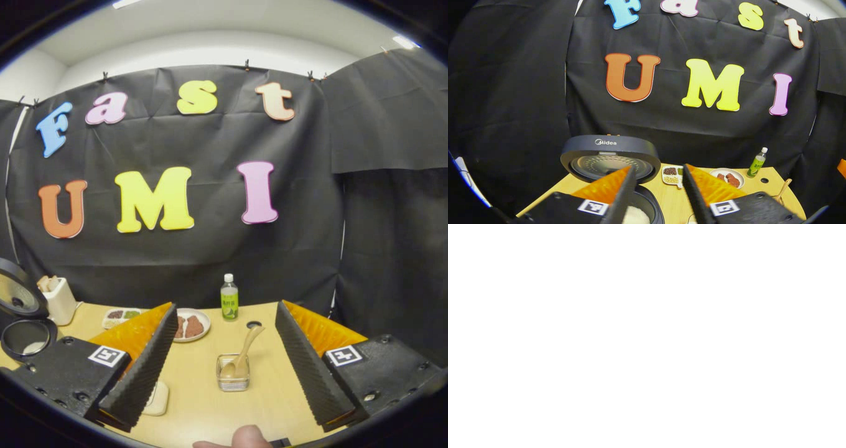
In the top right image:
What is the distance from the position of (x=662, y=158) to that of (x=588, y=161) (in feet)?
2.032

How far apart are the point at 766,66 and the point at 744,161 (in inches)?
26.34

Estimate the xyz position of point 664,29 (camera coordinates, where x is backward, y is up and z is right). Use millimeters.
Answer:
(-691, 516, 87)

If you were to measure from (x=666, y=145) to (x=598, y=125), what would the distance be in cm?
43.0

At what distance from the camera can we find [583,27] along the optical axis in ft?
2.391

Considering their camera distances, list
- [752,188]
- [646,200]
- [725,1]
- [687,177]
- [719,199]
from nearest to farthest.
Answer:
[719,199] < [687,177] < [646,200] < [752,188] < [725,1]

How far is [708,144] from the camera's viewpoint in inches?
30.37

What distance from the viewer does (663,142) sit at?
2.715ft

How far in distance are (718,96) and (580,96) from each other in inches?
31.57

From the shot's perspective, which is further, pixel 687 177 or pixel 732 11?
pixel 732 11

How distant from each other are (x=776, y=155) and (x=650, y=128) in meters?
0.840

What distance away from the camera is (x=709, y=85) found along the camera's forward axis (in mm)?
726

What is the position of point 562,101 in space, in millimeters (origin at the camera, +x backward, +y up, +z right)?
(-805, 69, -530)

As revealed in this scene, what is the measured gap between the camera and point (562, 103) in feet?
2.674

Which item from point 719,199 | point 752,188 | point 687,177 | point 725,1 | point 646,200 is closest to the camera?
point 719,199

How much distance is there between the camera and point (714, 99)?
736 mm

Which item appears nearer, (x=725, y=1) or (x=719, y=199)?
(x=719, y=199)

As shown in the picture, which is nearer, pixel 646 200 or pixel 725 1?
pixel 646 200

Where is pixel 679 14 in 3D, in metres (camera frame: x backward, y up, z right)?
(-0.647, 0.624, 0.163)

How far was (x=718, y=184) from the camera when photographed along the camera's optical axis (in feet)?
0.313

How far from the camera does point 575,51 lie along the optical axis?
0.766 meters

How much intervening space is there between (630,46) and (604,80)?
26.1cm

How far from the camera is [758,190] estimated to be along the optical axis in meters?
0.440
